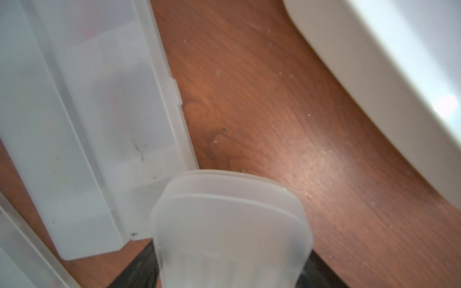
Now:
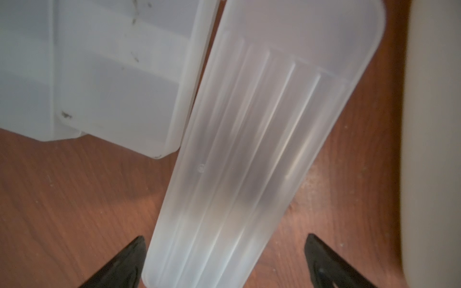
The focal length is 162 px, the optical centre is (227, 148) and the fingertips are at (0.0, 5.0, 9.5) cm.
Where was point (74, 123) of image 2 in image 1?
[139, 236]
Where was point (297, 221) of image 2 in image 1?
[321, 204]
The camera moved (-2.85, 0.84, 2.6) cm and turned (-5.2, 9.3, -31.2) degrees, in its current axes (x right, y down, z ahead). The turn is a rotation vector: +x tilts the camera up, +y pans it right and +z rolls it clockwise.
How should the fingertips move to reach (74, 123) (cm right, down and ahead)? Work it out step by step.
In image 1: (139, 236)
Lens distortion: small, but non-square pixels can throw off triangulation
Depth ~ 9.5 cm
Right of the camera = (x - centre x) * depth / focal length = (74 - 227) * 9.5 / 162 = -9.0 cm
Down from the camera = (y - centre y) * depth / focal length = (123 - 148) * 9.5 / 162 = -1.5 cm
From the fingertips = (right, down, depth) - fingertips = (-9.0, -1.5, 9.5) - (0.0, 5.0, 9.5) = (-9.0, -6.5, 0.0) cm
Between the fingers? no
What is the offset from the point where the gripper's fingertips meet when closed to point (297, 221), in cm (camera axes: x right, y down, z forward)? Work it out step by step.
In image 1: (321, 204)
Lens distortion: small
Corrected for the turn = (321, 204) rotated by (5.2, -9.3, 31.2) degrees = (253, 216)
Parallax in x = 253 - 297 = -44 px
Pixels from centre = 253 - 227 = 26 px
Depth = (focal length * move right - pixels from centre * move ahead) / parallax = (162 * (-2.85) - 26 * 2.6) / (-44) = (-461.7 - 67.6) / (-44) = -529.3 / (-44) = 12.0 cm
Right of the camera ~ 5.3 cm
Down from the camera ~ 5.1 cm
From the fingertips = (right, down, depth) - fingertips = (5.3, 5.1, 12.0) - (0.0, 5.0, 9.5) = (5.3, 0.1, 2.5) cm
Between the fingers? no
